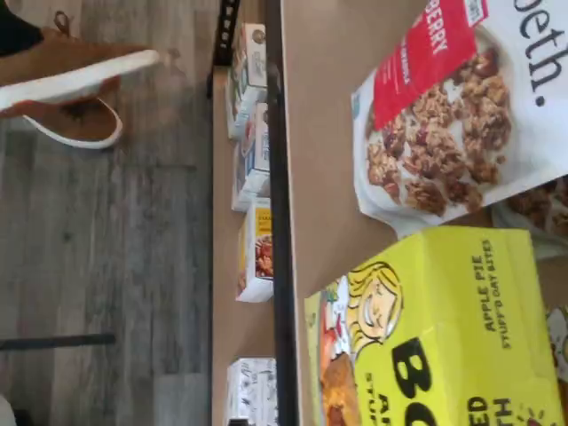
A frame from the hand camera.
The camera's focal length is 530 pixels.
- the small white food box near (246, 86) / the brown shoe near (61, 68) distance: 12.9in
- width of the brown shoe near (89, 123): 3.2in
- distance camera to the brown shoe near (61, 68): 37.1in
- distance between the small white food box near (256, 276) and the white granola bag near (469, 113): 22.4in
